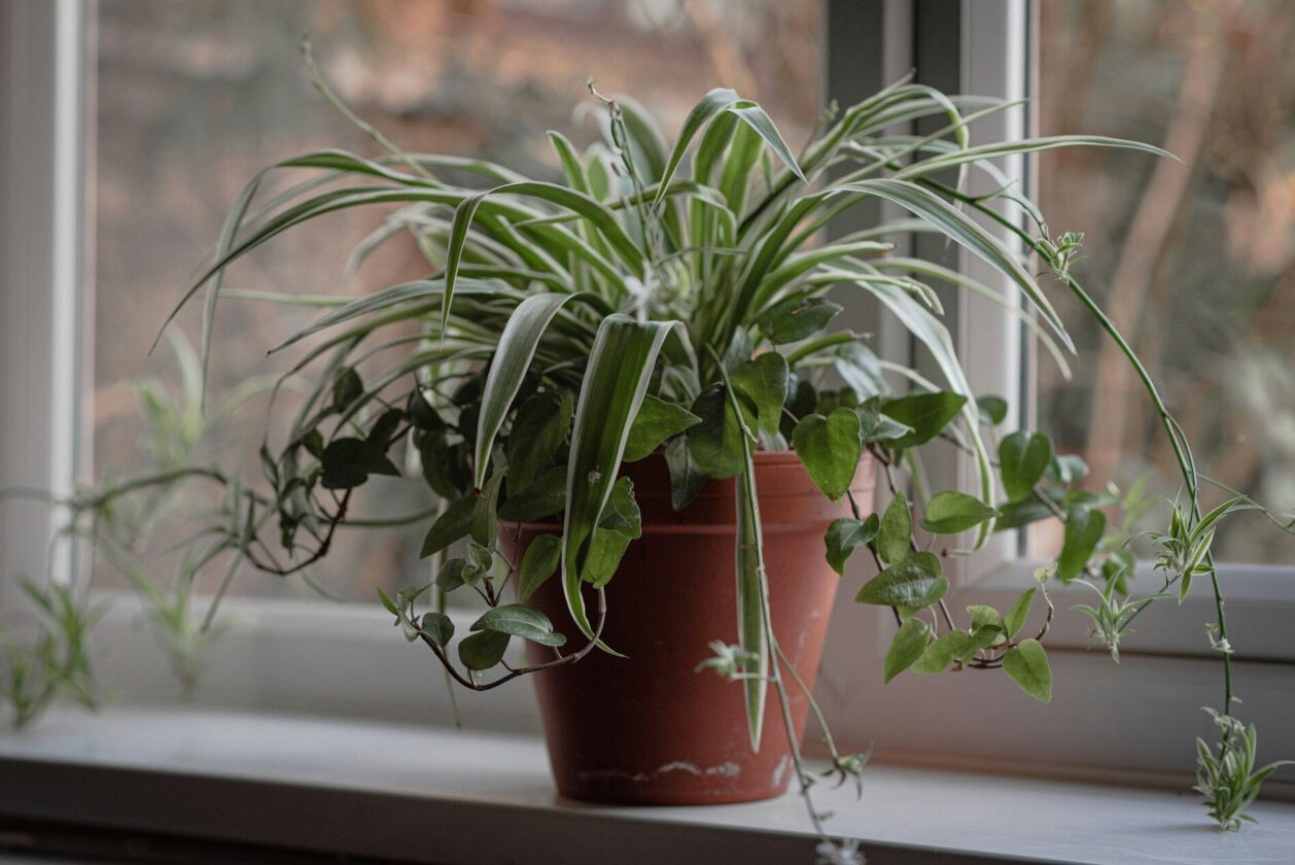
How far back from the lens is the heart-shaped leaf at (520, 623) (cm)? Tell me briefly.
Roughly 73.8 centimetres from the viewpoint.

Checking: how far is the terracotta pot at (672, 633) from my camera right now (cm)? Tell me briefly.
Estimated at 81.7 centimetres.

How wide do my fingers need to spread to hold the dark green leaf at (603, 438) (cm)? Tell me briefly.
My estimate is 2.1 centimetres.

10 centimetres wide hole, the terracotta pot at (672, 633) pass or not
no

